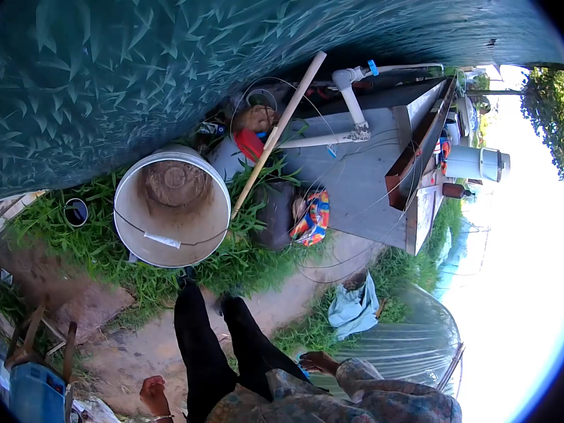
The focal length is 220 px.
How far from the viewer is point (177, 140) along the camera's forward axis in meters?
0.707

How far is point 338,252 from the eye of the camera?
61.80 inches

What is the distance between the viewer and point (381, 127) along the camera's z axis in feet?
1.752

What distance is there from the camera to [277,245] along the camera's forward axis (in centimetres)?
98.7

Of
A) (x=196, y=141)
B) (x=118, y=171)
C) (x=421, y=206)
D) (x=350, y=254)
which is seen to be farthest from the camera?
(x=350, y=254)

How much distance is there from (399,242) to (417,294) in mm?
1485

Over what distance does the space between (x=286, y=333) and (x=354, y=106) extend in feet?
4.671

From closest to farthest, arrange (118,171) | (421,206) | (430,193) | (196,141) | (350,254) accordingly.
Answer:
(118,171)
(421,206)
(430,193)
(196,141)
(350,254)

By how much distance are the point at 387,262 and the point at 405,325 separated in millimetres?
674

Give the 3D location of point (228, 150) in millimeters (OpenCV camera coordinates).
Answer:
(-193, -226, 756)

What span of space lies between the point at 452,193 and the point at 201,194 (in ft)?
3.760

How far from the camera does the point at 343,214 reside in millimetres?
891

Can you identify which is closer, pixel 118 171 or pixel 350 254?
pixel 118 171

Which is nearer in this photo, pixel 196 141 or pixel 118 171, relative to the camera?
pixel 118 171

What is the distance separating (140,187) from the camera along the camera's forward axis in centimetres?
65.6

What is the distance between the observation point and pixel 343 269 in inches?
65.95

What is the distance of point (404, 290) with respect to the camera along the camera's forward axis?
1849 millimetres

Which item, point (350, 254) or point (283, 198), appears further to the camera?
point (350, 254)

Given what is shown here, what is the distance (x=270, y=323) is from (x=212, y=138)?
1.221 meters

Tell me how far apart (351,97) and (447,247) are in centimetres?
329.9

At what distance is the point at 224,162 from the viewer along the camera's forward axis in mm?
752

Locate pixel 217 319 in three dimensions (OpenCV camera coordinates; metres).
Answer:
(-0.358, 0.631, 1.097)

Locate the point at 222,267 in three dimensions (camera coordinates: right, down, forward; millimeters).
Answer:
(-270, 263, 955)
